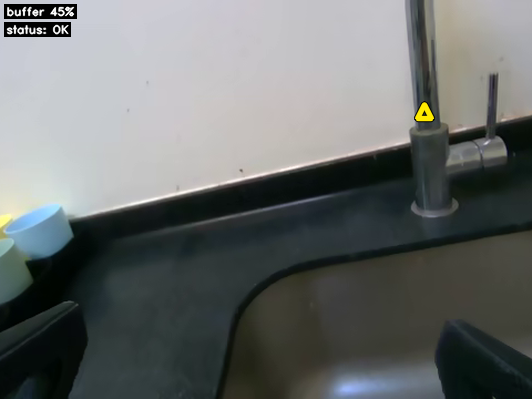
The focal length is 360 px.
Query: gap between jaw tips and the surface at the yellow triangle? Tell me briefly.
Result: The surface at the yellow triangle sits 0.34 m from the gripper's fingertips.
